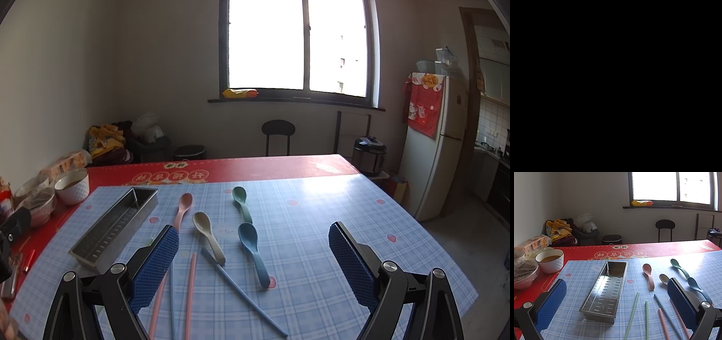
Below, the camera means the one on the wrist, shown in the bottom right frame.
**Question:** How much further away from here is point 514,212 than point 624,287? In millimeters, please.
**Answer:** 164 mm

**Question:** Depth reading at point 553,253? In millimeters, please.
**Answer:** 585 mm

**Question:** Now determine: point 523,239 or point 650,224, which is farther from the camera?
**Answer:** point 650,224

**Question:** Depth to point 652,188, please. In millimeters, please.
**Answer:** 1399 mm

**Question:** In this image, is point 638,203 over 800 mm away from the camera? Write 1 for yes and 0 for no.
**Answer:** 1

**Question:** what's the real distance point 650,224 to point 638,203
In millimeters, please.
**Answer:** 305 mm

